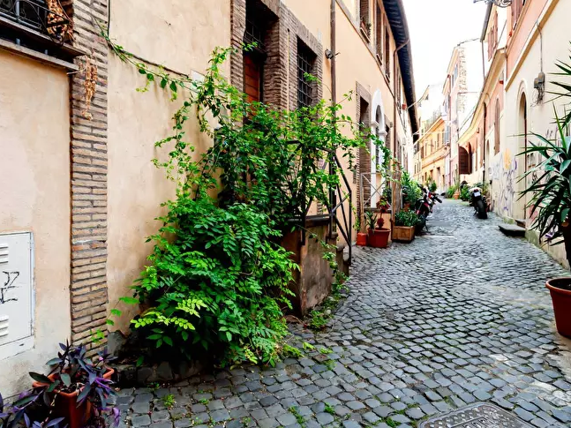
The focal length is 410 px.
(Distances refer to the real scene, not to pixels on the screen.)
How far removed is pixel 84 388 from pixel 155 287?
900mm

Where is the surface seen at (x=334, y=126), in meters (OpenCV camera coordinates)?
(0.62, -1.09, 5.07)

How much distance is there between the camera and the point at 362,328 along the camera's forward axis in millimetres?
4580

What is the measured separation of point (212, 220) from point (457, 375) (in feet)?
8.08

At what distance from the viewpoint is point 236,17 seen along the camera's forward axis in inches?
201

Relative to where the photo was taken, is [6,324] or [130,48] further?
[130,48]

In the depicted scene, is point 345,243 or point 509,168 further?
point 509,168

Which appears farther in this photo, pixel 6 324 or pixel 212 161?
pixel 212 161

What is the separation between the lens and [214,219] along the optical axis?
3.72 m

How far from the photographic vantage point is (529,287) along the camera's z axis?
605 cm

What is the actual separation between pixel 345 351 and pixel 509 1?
44.8 feet

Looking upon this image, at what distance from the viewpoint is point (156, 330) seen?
316 centimetres

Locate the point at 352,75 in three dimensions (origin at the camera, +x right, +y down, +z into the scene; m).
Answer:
(1.71, -3.53, 10.27)

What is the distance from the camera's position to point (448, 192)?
29.6 m

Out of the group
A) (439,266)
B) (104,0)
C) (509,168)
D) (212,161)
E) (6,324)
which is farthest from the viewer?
(509,168)

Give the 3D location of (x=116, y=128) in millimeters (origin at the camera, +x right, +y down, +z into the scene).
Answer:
(-1408, -720, 3405)

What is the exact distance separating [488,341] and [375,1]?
11823 mm

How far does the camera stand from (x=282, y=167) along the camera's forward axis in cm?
480

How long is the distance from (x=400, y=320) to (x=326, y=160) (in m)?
2.18

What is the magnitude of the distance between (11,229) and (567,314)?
480 cm

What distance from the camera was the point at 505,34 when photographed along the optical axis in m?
13.9

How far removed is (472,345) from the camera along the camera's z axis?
407 centimetres

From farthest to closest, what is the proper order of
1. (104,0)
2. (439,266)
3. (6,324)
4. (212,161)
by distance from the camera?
(439,266), (212,161), (104,0), (6,324)
